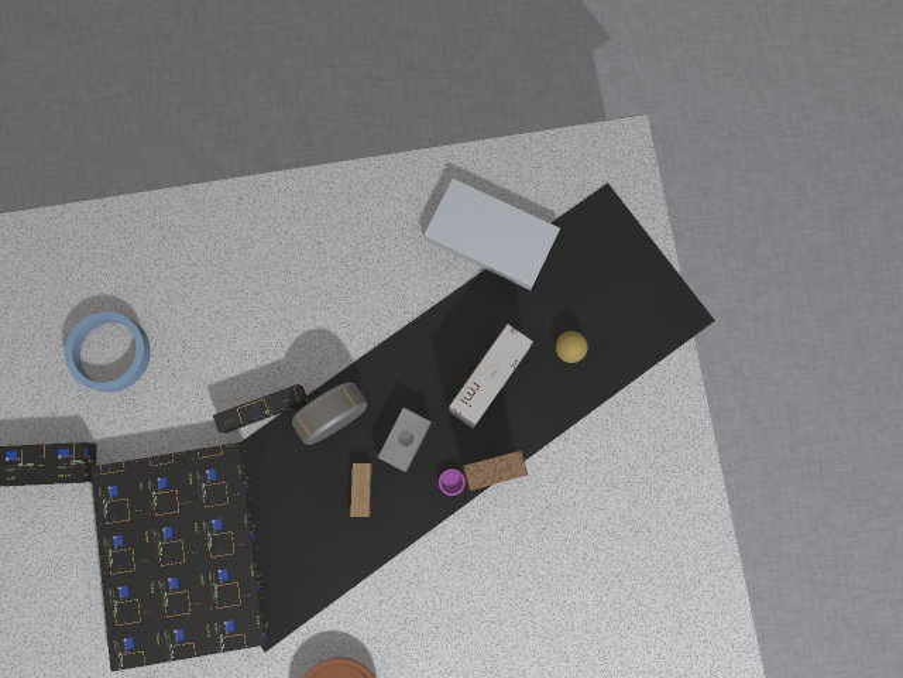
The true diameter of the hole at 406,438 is 1.8 centimetres.
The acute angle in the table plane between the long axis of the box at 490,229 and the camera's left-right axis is 26°.
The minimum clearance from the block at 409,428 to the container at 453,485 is 3.8 centimetres.
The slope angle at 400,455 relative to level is 0°.
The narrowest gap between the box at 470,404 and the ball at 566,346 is 3.3 centimetres.
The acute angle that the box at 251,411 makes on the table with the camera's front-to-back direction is 68°.
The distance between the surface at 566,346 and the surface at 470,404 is 14.5 centimetres.
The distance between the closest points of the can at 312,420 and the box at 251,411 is 1.3 centimetres.
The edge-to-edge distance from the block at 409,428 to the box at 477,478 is 5.6 centimetres.
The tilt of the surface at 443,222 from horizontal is 0°.
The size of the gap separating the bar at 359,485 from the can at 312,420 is 4.3 centimetres.
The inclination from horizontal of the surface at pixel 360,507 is 1°.
